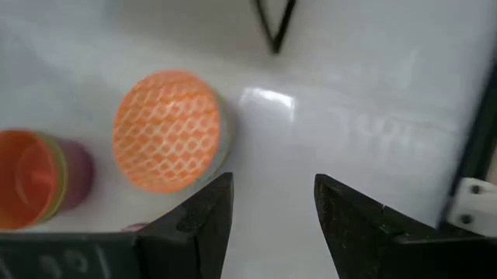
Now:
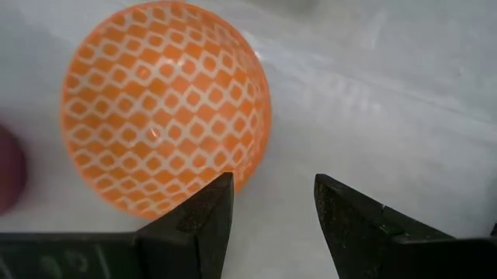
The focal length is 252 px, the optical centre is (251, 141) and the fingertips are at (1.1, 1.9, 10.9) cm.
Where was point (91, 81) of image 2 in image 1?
[130, 116]
